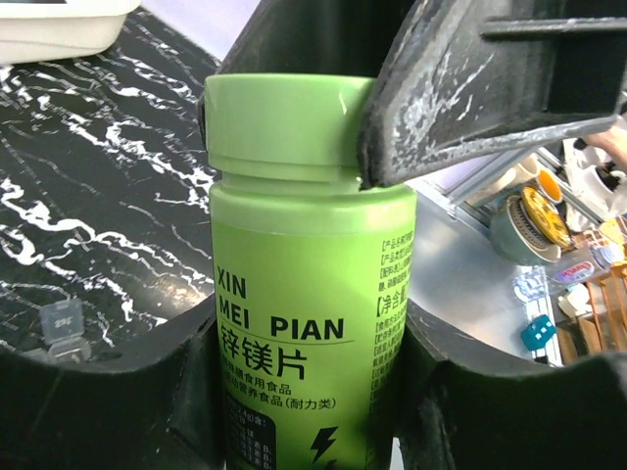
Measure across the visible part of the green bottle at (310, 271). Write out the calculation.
Physical span: about 4.3 cm
Edge pixels: (215, 274), (409, 269)
Span in pixels = sqrt((409 - 215)^2 + (274 - 269)^2) = 194 px
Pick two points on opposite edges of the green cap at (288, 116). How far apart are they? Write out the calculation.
Physical span: about 1.7 cm
Edge pixels: (287, 179), (289, 74)
Span in pixels = sqrt((289 - 287)^2 + (179 - 74)^2) = 105 px
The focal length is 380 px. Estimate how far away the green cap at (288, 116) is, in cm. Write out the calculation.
Distance from the camera = focal length * physical span / span in pixels = 380 * 1.7 / 105 = 6.2 cm
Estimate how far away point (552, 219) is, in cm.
74.6
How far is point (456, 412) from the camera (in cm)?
6.6
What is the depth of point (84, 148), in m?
0.434
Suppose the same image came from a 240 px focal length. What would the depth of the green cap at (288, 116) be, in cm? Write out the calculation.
Distance from the camera = focal length * physical span / span in pixels = 240 * 1.7 / 105 = 3.9 cm
